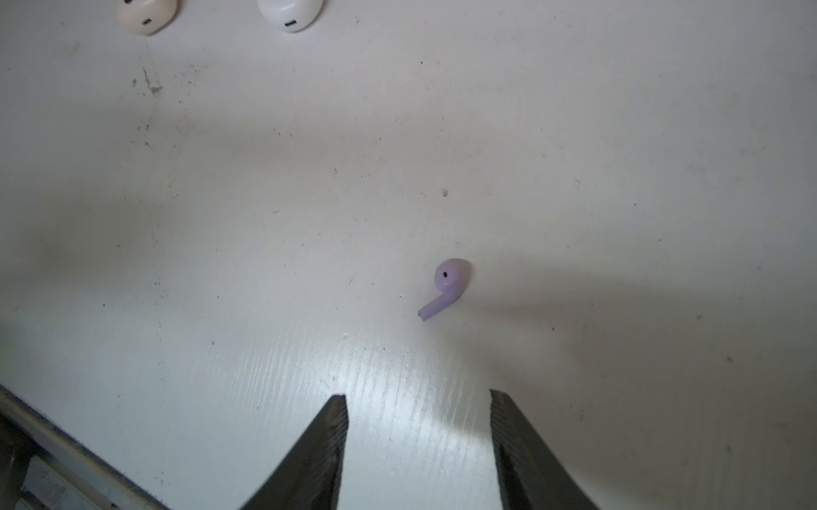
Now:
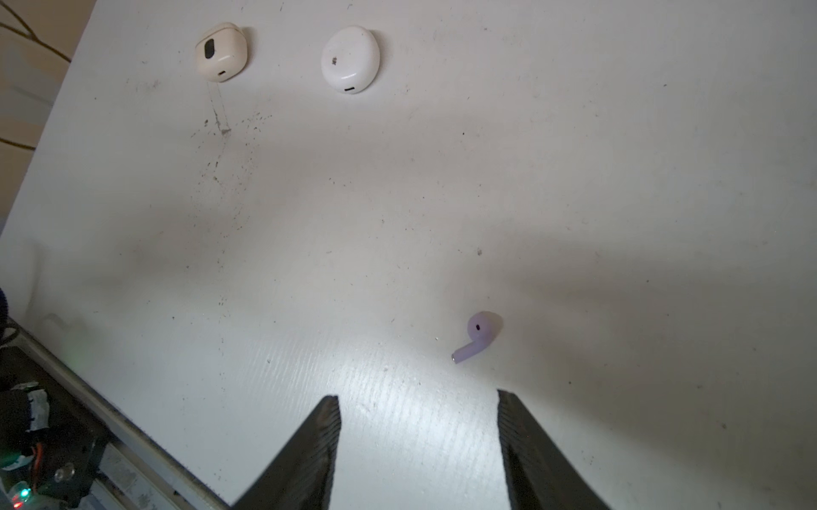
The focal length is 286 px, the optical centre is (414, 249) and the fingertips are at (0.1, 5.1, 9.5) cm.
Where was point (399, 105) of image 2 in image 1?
[349, 39]
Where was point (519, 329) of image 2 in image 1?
[492, 272]
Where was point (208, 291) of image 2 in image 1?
[143, 271]
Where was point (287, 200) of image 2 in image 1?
[227, 160]
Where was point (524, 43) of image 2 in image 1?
out of view
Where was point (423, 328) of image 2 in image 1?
[385, 286]
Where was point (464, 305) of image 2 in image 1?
[430, 254]
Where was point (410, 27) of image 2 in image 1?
out of view
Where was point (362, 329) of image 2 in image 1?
[318, 295]
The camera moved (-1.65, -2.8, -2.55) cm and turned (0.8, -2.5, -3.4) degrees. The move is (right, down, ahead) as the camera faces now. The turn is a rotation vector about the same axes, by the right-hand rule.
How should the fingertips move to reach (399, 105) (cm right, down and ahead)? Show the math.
Match in image 1: (349, 39)
Lens distortion: small
With the camera's turn undone = (349, 39) rotated by (-0.8, 2.5, 3.4) degrees = (375, 44)
Parallax in y = 44 − 105 = -61 px
Pixels from centre = 44 − 249 = -205 px
Depth = (focal length × move down − pixels from centre × move ahead) / parallax = (286 × (-2.8) − (-205) × (-2.55)) / (-61) = (-800.8 − 522.75) / (-61) = -1323.55 / (-61) = 21.7 cm
Right of the camera ≈ -1.1 cm
Down from the camera ≈ -10.2 cm
Offset = (right, down, depth) − fingertips = (-1.1, -10.2, 21.7) − (0.1, 5.1, 9.5) = (-1.2, -15.3, 12.2) cm
Is that point where the fingertips would close? no
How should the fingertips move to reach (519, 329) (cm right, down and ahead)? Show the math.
Match in image 1: (492, 272)
Lens distortion: small, but non-square pixels can throw off triangulation
Depth by eye ≈ 17.3 cm
Right of the camera ≈ 6.3 cm
Down from the camera ≈ 4.5 cm
Offset = (right, down, depth) − fingertips = (6.3, 4.5, 17.3) − (0.1, 5.1, 9.5) = (6.2, -0.6, 7.8) cm
Is that point where the fingertips would close? no
